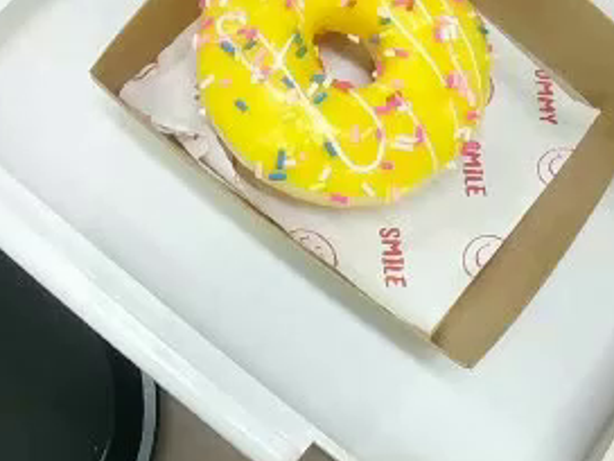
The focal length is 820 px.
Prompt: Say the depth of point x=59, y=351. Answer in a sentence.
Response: Point x=59, y=351 lies at roughly 23.6 cm from the camera.

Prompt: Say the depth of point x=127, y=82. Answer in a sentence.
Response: Point x=127, y=82 lies at roughly 24.3 cm from the camera.

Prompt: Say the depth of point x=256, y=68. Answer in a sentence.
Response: Point x=256, y=68 lies at roughly 22.3 cm from the camera.

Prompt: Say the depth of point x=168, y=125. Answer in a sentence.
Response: Point x=168, y=125 lies at roughly 23.9 cm from the camera.

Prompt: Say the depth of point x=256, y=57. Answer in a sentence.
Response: Point x=256, y=57 lies at roughly 22.3 cm from the camera.

